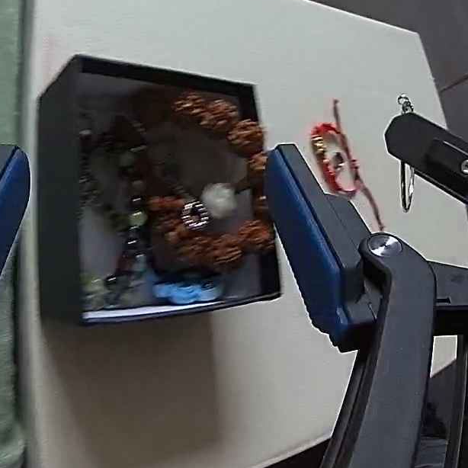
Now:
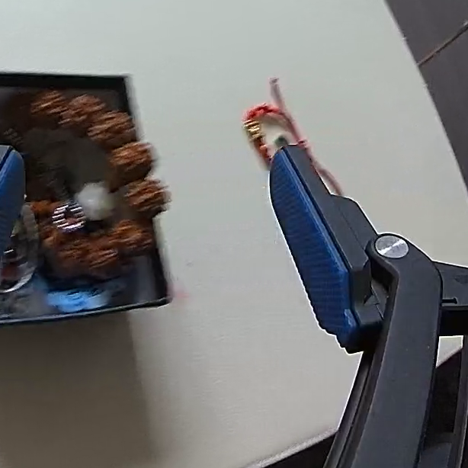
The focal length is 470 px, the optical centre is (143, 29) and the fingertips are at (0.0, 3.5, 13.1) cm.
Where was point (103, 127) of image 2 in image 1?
[243, 133]
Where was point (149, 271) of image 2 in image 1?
[256, 270]
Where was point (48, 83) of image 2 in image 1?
[176, 81]
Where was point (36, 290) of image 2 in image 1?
[146, 281]
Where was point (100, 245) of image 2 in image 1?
[225, 243]
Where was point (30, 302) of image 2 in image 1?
[138, 293]
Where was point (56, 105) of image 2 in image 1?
[197, 106]
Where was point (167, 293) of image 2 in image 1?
[278, 290]
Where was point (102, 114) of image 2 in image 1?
[240, 120]
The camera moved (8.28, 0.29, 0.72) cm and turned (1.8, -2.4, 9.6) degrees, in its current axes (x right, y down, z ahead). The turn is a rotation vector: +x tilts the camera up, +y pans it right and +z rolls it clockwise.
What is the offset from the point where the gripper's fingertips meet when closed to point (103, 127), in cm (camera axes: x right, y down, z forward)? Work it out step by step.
Same point in image 1: (243, 133)
Lens distortion: small
Corrected for the turn = (243, 133) rotated by (-1.8, 2.4, -9.6) degrees = (282, 130)
Shift in x = 282 - 103 = 179 px
Pixels from centre = 282 - 143 = 139 px
Depth = (focal length · move right - pixels from centre · move ahead) / shift = (470 · 8.28 - 139 · 0.72) / 179 = (3891.6 - 100.08) / 179 = 3791.52 / 179 = 21.2 cm
Right of the camera = (x - centre x) · depth / focal length = (103 - 143) · 21.2 / 470 = -1.8 cm
Down from the camera = (y - centre y) · depth / focal length = (127 - 29) · 21.2 / 470 = 4.4 cm
From the fingertips = (right, down, depth) - fingertips = (-1.8, 4.4, 21.2) - (0.0, 3.5, 13.1) = (-1.8, 0.9, 8.1) cm
Would the fingertips close on that exact spot? no
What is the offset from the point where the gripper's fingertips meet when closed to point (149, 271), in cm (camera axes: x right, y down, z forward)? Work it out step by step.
Same point in image 1: (256, 270)
Lens distortion: too large to triangulate
Depth ≈ 19.1 cm
Right of the camera ≈ 0.3 cm
Down from the camera ≈ 10.9 cm
From the fingertips = (right, down, depth) - fingertips = (0.3, 10.9, 19.1) - (0.0, 3.5, 13.1) = (0.3, 7.4, 6.0) cm
Would the fingertips close on that exact spot? no
